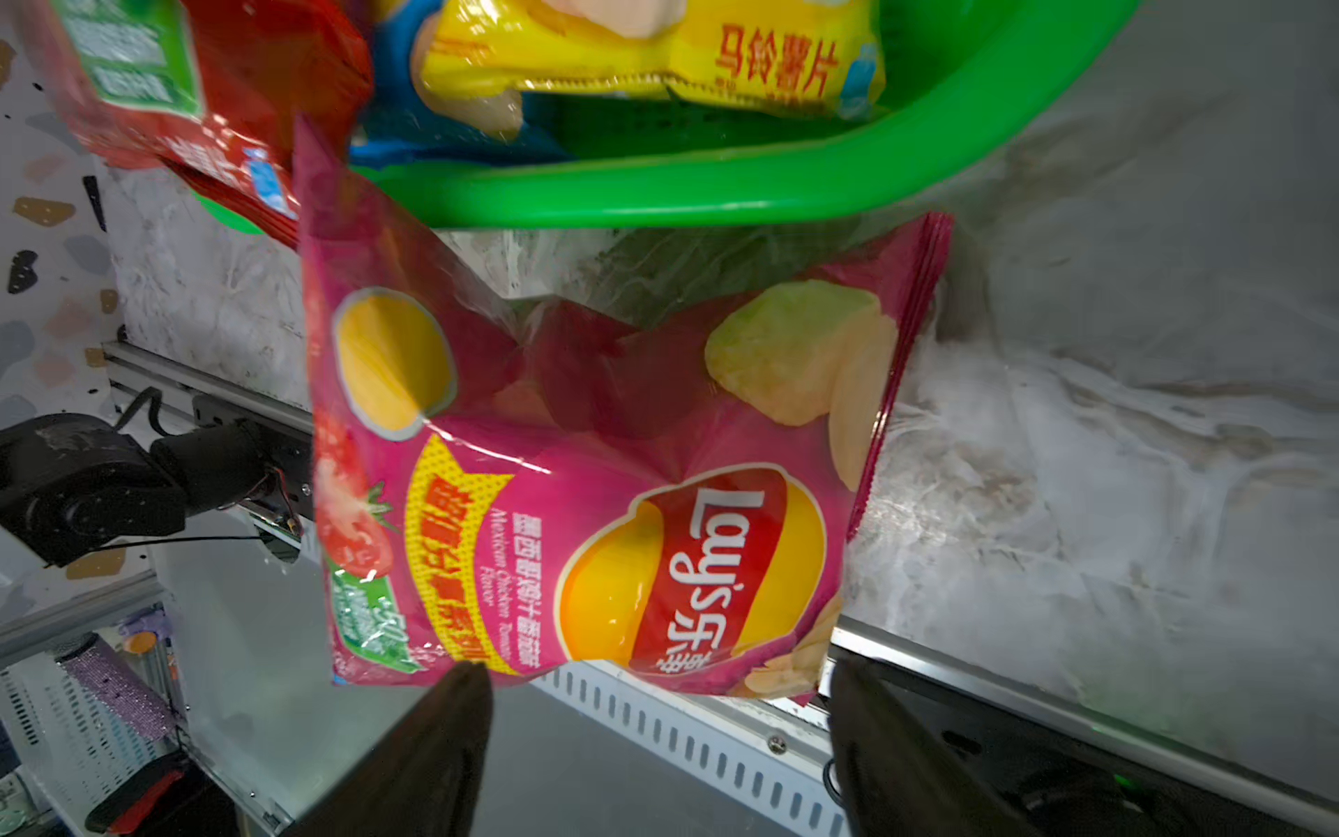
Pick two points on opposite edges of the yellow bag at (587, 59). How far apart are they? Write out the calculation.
True span ~ 15.7 cm
Endpoints: (424, 59), (881, 59)
Span in the image = 881 - 424 = 457 px
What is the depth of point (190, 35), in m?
0.141
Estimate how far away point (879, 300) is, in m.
0.148
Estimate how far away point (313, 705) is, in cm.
49.4
